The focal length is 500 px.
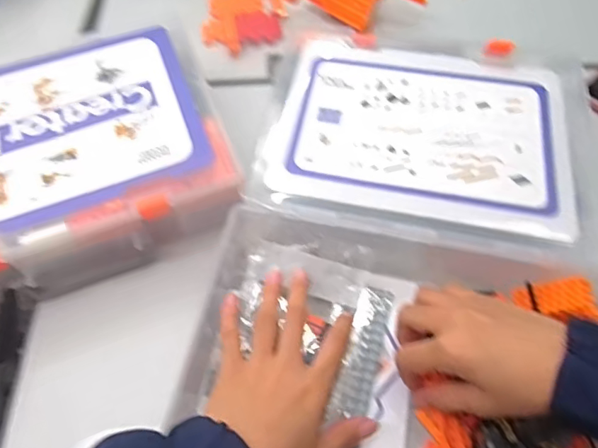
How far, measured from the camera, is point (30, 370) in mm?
424

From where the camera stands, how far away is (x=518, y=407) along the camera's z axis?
0.344 metres

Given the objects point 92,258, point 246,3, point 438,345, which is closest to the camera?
point 438,345

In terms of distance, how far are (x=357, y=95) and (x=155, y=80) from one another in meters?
0.203

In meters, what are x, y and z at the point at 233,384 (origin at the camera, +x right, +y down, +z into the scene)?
(-0.044, 0.102, 0.341)

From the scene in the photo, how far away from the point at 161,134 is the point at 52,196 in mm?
105

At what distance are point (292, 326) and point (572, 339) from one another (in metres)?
0.182

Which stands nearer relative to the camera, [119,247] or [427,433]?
[427,433]

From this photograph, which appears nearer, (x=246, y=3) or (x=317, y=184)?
(x=317, y=184)

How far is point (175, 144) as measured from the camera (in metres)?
0.442

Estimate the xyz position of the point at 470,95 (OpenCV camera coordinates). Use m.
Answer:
(0.171, -0.130, 0.499)

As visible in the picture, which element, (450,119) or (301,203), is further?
(450,119)

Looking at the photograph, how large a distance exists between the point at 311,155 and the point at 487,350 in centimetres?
21.8

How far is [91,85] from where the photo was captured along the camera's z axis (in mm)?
469

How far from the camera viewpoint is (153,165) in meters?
0.435

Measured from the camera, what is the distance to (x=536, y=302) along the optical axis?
421 millimetres

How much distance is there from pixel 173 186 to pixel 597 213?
46.0 centimetres

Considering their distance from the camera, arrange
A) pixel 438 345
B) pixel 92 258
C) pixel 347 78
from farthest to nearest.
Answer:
pixel 347 78 > pixel 92 258 > pixel 438 345

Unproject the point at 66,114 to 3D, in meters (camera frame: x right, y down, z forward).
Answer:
(-0.219, -0.104, 0.454)

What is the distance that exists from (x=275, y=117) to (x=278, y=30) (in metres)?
0.201

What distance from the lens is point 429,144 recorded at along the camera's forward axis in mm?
476

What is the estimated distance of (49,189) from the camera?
0.420 meters

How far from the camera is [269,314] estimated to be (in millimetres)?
393
